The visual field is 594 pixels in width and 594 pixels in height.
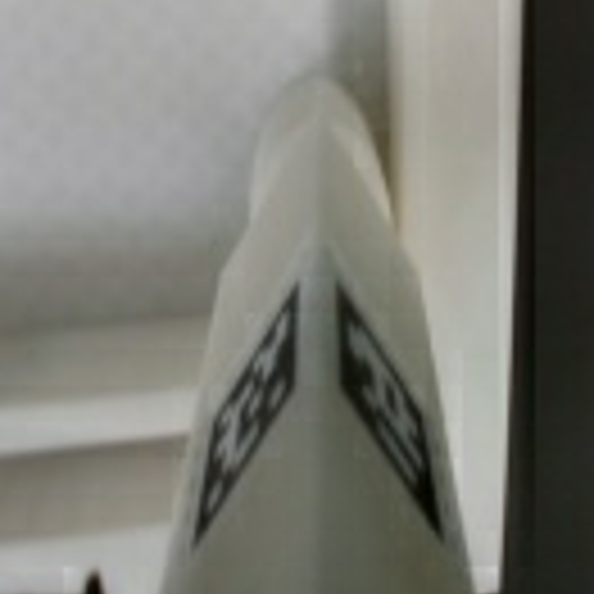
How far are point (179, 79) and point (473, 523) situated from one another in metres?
0.099

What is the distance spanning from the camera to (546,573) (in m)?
0.220

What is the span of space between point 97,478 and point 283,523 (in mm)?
115

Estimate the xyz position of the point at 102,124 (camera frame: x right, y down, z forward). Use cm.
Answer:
(-4.9, -2.4, 18.5)

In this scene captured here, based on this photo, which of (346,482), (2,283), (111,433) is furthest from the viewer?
(2,283)

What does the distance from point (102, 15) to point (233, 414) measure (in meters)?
0.101

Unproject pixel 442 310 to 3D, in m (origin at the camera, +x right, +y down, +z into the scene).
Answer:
(0.035, 0.002, 0.171)

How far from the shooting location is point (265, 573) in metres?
0.078

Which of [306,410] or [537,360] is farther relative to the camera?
[537,360]

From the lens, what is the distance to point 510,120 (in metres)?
0.160

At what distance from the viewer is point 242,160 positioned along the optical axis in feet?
0.616

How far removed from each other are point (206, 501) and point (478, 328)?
95 millimetres

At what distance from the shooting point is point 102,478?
0.184 metres

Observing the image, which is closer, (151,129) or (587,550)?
(151,129)

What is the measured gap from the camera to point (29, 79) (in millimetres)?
183

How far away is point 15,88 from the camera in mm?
183

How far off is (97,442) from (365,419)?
0.313 ft

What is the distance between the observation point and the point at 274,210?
12.3cm

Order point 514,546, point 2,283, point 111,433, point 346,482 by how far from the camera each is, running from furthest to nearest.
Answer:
point 514,546, point 2,283, point 111,433, point 346,482

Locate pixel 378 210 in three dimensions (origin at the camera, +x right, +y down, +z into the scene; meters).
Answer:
(0.017, -0.010, 0.152)

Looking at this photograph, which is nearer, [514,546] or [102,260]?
[102,260]

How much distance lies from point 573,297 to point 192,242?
10.7 centimetres

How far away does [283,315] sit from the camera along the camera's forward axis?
106 millimetres
